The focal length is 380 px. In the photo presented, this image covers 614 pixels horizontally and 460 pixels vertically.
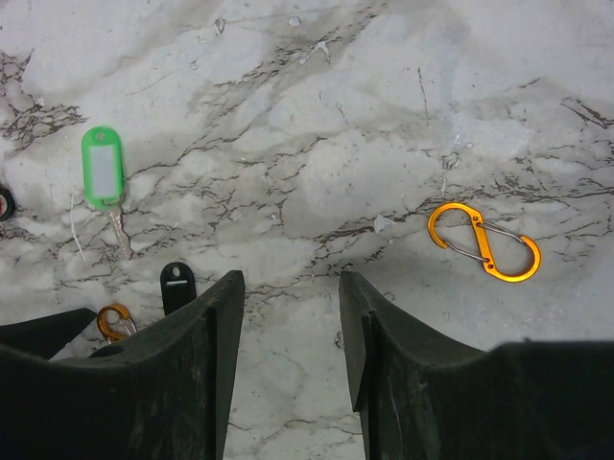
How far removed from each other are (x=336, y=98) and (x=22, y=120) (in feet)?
0.68

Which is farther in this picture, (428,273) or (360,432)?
(428,273)

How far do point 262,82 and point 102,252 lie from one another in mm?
146

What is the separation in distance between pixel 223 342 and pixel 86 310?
181 mm

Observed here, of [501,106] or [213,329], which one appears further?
[501,106]

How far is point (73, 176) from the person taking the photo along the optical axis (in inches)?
9.31

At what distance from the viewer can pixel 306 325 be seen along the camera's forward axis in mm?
204

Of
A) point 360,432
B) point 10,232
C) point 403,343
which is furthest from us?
point 10,232

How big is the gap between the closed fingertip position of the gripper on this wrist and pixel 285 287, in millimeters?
57

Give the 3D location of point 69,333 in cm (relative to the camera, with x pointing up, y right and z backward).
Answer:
(-6.4, -15.0, -23.4)

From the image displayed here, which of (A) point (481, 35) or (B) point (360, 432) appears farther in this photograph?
(A) point (481, 35)

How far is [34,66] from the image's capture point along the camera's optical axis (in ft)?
0.77

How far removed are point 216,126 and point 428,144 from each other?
0.365 ft

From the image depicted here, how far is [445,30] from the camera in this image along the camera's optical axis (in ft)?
0.55

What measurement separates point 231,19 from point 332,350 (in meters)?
0.18

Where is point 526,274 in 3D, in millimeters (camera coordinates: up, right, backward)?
(-19, 97, -167)

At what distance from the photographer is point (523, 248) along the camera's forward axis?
169 mm

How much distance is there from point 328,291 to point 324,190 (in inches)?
2.08

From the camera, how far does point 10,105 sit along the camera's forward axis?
9.61 inches

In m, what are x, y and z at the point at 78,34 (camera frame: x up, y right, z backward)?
(0.118, -0.138, -0.223)

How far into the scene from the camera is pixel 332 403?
8.07 inches

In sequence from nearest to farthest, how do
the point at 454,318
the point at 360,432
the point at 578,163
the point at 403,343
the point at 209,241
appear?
the point at 403,343, the point at 360,432, the point at 578,163, the point at 454,318, the point at 209,241

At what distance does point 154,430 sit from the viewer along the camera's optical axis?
6.3 centimetres

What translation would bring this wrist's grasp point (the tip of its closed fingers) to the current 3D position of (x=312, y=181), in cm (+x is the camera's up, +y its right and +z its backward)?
(4.4, 0.9, -4.4)

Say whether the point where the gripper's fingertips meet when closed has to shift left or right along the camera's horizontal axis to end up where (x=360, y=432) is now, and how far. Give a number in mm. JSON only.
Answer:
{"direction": "right", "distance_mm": 21}

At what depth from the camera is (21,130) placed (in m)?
0.24

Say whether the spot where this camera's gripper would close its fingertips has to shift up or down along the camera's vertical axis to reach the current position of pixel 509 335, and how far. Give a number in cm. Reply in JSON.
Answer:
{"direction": "down", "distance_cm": 3.1}
